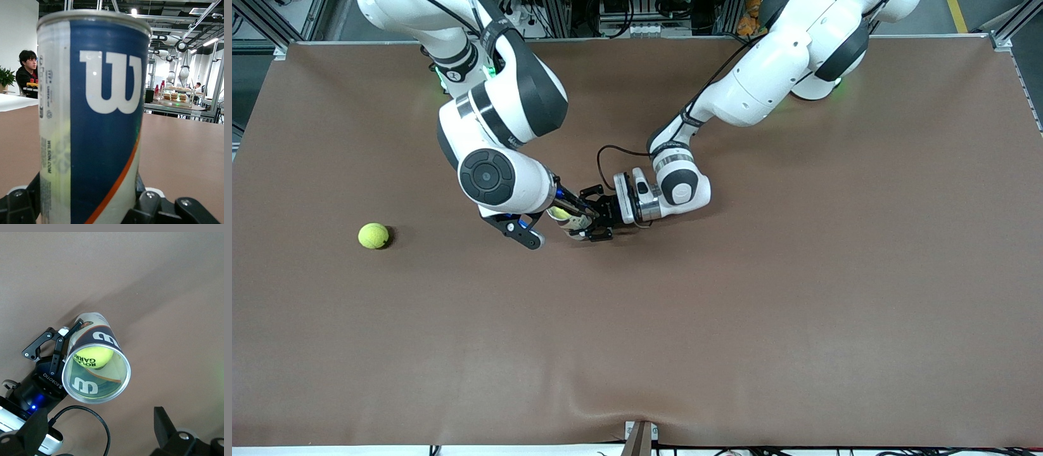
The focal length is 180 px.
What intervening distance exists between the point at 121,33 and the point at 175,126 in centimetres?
86.3

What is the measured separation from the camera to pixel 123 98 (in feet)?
0.282

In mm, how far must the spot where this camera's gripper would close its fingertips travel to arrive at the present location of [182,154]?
428

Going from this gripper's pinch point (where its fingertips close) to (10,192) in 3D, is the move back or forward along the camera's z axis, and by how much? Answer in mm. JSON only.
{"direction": "back", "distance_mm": 54}

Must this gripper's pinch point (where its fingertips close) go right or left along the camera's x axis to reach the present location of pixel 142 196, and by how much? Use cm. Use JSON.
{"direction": "right", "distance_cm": 3.9}

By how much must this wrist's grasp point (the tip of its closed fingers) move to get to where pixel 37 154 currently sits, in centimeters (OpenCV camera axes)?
(-14.8, 3.3, 23.5)

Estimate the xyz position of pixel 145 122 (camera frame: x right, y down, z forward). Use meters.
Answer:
(0.162, 0.049, 0.899)

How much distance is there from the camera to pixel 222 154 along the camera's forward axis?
1.856 ft

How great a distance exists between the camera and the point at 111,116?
0.084 meters

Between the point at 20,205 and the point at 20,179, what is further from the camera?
the point at 20,179

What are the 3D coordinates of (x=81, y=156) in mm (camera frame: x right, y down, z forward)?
(-14, 21, 84)

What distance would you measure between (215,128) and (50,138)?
1028mm

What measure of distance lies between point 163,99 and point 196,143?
148.2cm

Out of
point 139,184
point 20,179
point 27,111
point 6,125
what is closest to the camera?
point 139,184

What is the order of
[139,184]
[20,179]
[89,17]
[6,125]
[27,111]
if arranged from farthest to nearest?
[27,111] > [6,125] > [20,179] > [139,184] > [89,17]

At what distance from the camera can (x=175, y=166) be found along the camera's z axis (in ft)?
1.446

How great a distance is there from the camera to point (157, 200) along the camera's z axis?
108 millimetres

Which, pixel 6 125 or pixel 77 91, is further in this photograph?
pixel 6 125

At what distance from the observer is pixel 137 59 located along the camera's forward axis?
3.45 inches

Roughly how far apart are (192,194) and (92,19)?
0.351 metres

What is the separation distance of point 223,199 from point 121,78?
0.355m

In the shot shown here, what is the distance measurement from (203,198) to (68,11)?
36.4 centimetres

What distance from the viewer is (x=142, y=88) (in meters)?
0.093

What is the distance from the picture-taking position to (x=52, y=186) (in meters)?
0.091

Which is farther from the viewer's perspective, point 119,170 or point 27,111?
point 27,111

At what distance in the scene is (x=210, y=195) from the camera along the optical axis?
0.336 m

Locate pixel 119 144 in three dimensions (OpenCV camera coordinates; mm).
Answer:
(3, 16, 88)
